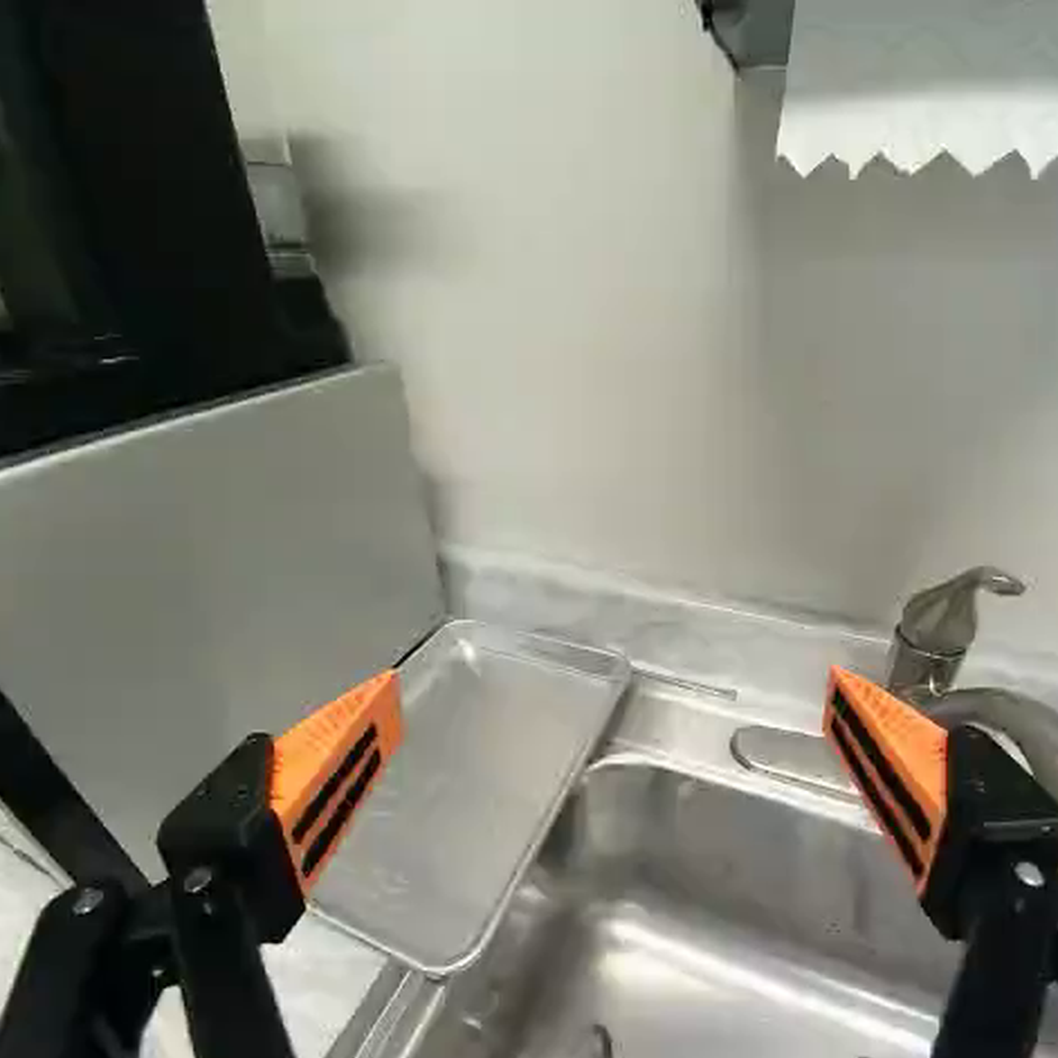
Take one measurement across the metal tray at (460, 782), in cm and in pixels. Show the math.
Physical size: about 31.9 cm
Edges: (378, 947), (533, 636)
Size in the image = sqrt((533 - 378)^2 + (947 - 636)^2) = 347 px
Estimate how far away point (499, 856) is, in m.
0.413
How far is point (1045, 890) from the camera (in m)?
0.101
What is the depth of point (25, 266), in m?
0.305
